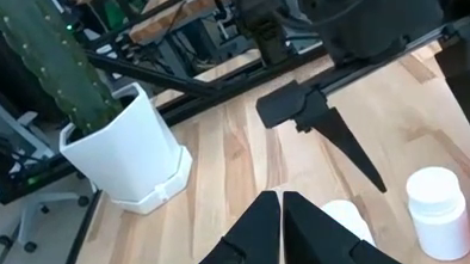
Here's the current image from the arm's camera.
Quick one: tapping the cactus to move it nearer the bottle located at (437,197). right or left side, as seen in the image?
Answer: left
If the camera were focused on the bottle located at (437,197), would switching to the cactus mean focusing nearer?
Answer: no
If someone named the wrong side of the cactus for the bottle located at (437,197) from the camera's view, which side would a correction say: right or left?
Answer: right
